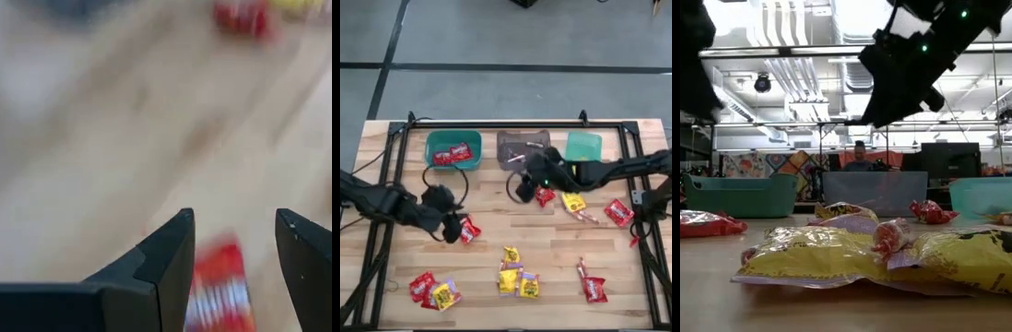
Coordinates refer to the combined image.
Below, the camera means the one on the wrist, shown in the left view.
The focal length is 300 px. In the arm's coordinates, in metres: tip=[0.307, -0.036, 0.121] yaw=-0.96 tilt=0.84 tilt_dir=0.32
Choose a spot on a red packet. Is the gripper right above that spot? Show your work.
Red packet: pixel (220, 288)
Going straight down, the gripper lands at: (170, 267)
Offset right in the picture ≈ 0.034 m
Offset up in the picture ≈ -0.015 m
Picture right, in the arm's axes = (cos(yaw), sin(yaw)) = (cos(-0.96), sin(-0.96)) = (0.574, -0.819)
Picture up, in the arm's axes = (-sin(yaw), cos(yaw)) = (0.819, 0.574)
Move = offset right × picture right + offset up × picture up = 0.034 × (0.574, -0.819) + (-0.015) × (0.819, 0.574) = (0.007, -0.036) m
Goal = tip + move = (0.307, -0.036) + (0.007, -0.036) = (0.314, -0.072) m
Length of the move = √(0.007² + (-0.036)²) = 0.037 m
Lined up (within 0.02 m)? 0.037 ≥ 0.02, so no
